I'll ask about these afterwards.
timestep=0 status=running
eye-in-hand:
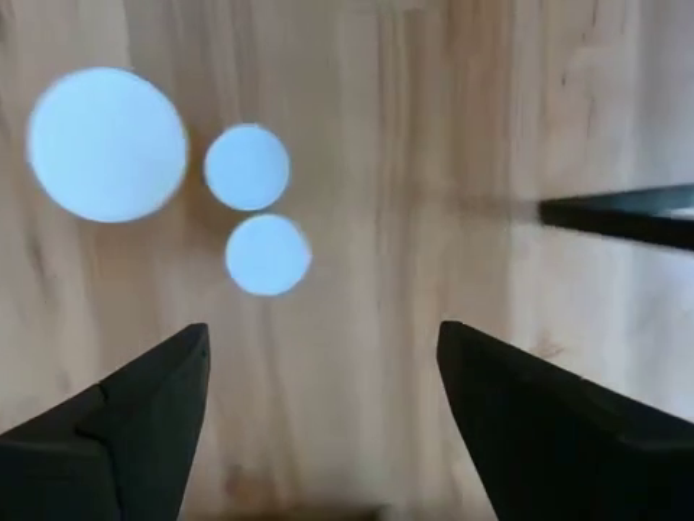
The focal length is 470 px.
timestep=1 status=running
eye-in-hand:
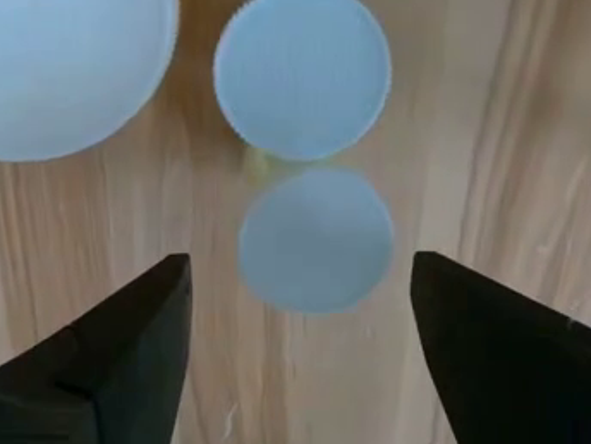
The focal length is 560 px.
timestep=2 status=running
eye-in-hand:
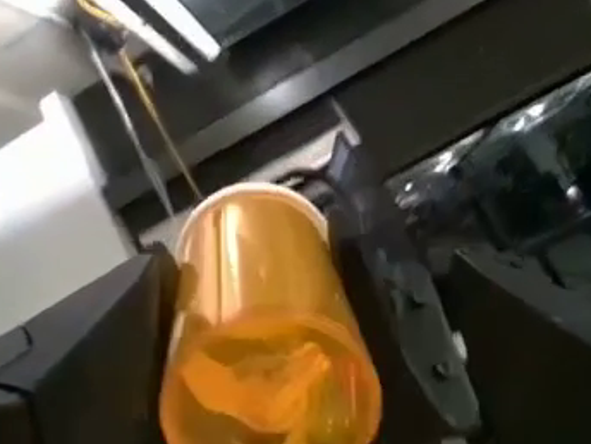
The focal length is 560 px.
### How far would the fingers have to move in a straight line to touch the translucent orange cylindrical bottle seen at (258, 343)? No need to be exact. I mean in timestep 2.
2 cm.

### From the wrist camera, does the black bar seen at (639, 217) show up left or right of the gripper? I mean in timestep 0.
Right.

